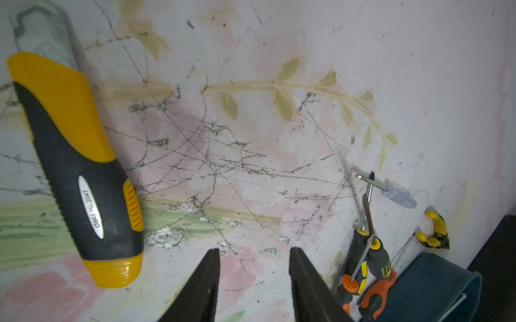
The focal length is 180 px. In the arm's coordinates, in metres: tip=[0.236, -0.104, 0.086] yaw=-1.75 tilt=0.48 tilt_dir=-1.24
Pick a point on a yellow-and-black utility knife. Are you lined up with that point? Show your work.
Yellow-and-black utility knife: at (81, 178)
Where the gripper would land: (221, 199)
Offset right in the image ≈ -0.084 m
Offset up in the image ≈ 0.037 m
Image right, in the arm's axes = (cos(yaw), sin(yaw)) = (cos(-1.75), sin(-1.75)) = (-0.178, -0.984)
Image up, in the arm's axes = (-sin(yaw), cos(yaw)) = (0.984, -0.178)
Move = offset right × image right + offset up × image up = -0.084 × (-0.178, -0.984) + 0.037 × (0.984, -0.178) = (0.051, 0.076) m
Target = tip + move = (0.236, -0.104) + (0.051, 0.076) = (0.287, -0.028) m
Distance to move = √(0.051² + 0.076²) = 0.092 m
Lined up (within 0.02 m)? 0.092 ≥ 0.02, so no
